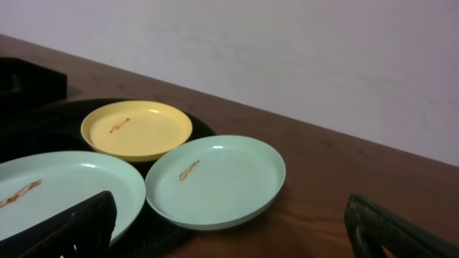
With the gripper at the image centre, which of its sides is less likely to bump the yellow plate at (133, 130), left or right?
1. left
2. right
2.
If the robot kept only the right half of the image, would the yellow plate at (133, 130) still be visible?
1. yes
2. no
2.
